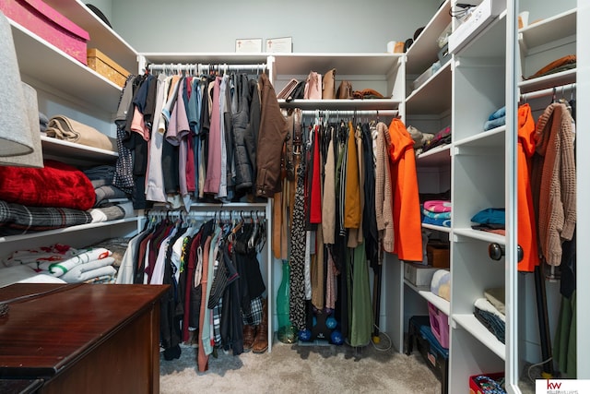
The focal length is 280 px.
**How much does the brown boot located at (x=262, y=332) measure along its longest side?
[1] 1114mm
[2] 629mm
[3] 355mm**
3

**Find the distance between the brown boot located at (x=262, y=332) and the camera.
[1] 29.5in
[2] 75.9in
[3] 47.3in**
2

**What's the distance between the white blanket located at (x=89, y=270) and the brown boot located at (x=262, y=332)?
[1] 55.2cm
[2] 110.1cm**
2

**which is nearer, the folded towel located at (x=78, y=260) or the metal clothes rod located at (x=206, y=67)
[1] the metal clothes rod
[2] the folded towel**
2

